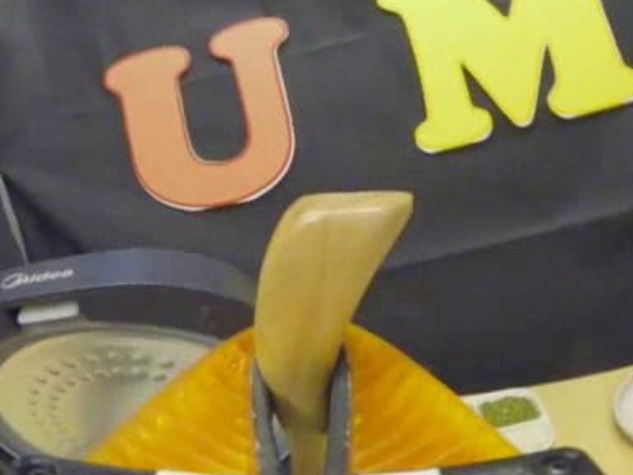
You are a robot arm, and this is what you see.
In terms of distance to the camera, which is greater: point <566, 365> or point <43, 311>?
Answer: point <566, 365>
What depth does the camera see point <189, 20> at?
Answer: 78.1 centimetres
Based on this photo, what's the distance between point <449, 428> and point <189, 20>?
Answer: 84.8 centimetres
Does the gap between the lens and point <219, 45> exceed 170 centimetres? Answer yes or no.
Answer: no
